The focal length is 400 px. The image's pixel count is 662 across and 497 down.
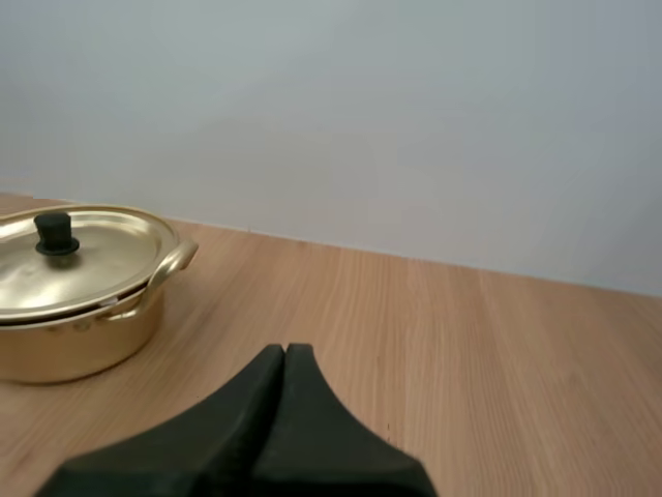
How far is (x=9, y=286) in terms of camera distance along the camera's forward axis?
25.5 cm

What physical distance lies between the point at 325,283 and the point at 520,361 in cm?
19.9

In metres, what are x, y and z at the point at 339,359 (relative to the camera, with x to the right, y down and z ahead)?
(0.005, 0.088, 0.328)

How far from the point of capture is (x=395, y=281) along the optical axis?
0.44 metres

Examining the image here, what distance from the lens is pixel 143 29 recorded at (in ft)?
1.36

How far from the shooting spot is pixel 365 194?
0.46 m

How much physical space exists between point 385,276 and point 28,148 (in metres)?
0.48

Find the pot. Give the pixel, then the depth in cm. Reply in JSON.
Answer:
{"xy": [78, 300], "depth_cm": 24.9}

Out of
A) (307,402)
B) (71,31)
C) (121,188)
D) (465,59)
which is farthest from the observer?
(121,188)

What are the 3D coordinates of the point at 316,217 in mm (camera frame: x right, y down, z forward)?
(-21, -42, 488)

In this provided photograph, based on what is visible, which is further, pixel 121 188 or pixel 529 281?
pixel 121 188

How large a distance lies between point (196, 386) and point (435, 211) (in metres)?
0.31

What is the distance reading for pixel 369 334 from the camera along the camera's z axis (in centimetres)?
35.9

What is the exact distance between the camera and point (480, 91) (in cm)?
39.3

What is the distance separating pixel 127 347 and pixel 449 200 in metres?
0.35

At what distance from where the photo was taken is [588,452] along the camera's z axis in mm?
272

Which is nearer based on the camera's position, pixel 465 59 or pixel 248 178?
pixel 465 59

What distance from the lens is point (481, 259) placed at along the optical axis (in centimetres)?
47.7
